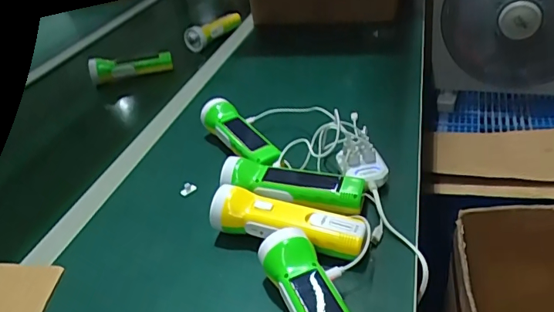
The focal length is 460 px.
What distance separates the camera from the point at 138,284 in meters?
0.48

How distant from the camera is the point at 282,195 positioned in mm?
522

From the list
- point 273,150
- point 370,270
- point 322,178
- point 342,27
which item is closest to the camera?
point 370,270

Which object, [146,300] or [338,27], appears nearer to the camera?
[146,300]

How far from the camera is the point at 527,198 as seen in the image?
0.85 metres

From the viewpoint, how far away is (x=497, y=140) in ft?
3.36

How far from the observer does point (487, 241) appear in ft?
2.84

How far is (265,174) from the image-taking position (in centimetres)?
54.1

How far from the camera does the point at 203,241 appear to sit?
52.4 cm

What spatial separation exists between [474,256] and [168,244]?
0.63 meters

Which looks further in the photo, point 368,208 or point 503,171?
point 503,171

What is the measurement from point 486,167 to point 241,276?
2.660 feet

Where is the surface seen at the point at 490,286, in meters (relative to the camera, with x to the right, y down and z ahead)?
(0.437, 0.268, 0.947)

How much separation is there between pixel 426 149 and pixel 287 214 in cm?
70.6

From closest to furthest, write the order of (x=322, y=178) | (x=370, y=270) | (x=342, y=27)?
(x=370, y=270) < (x=322, y=178) < (x=342, y=27)

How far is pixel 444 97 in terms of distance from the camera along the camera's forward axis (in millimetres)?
1155

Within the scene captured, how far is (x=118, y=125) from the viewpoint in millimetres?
1032

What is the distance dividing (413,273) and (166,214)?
30.1cm

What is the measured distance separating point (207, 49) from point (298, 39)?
211 millimetres

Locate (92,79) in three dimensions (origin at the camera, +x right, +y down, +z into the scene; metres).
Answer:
(-0.382, -0.157, 0.956)

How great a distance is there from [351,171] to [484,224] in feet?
1.39

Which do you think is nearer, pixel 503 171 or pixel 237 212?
pixel 237 212

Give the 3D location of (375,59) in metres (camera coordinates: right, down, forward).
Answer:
(0.188, -0.183, 0.881)
